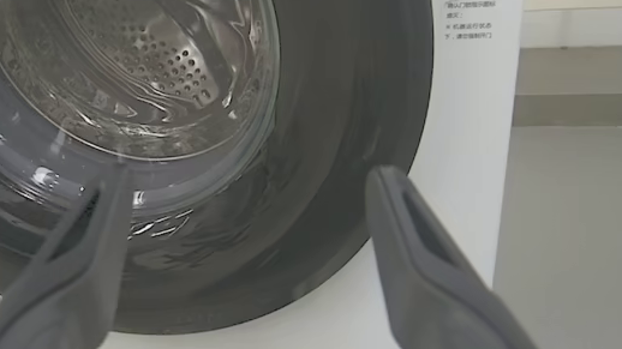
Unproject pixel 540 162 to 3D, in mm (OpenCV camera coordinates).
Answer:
(395, -24, 1097)

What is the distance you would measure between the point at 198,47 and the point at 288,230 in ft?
0.487

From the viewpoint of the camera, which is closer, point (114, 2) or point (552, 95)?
point (114, 2)

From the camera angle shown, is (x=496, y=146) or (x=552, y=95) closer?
(x=496, y=146)

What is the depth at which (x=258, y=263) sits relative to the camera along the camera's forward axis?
433mm

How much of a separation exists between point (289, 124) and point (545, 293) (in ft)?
1.834

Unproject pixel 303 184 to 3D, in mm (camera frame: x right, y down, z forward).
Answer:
(-7, 7, 402)

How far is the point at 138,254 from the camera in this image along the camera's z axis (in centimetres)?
45.3

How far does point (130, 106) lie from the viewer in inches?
18.14

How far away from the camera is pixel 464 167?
421mm

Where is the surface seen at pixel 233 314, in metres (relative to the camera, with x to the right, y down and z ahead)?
(-0.060, 0.105, 0.455)

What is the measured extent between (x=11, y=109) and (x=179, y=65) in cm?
15.7

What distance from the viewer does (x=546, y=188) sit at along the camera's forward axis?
3.368 ft

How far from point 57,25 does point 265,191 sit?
0.677 feet

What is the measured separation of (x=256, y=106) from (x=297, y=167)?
56mm

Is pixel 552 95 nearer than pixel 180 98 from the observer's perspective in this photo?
No

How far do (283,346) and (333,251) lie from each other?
15.5 cm

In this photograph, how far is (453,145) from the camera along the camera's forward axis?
1.354 feet

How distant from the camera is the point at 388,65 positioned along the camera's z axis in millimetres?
339

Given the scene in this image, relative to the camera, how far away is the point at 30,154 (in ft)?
1.540

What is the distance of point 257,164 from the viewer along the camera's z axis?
42.4cm
